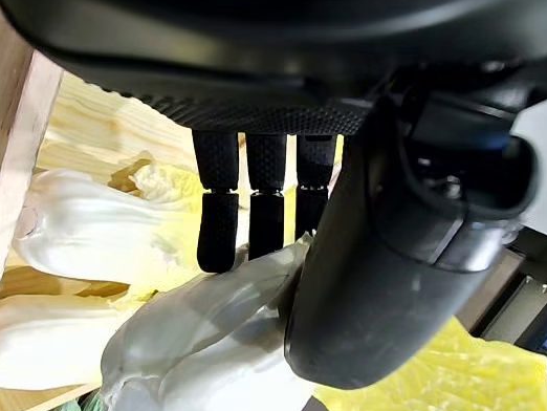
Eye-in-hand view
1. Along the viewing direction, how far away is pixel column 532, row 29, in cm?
~4.2 cm
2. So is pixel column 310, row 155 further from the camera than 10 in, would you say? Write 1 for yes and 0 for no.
0
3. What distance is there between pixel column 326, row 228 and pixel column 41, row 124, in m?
~0.192 m
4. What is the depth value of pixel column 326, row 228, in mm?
~68 mm
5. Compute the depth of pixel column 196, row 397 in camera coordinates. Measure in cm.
~9.6 cm
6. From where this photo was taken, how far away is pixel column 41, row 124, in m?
~0.192 m
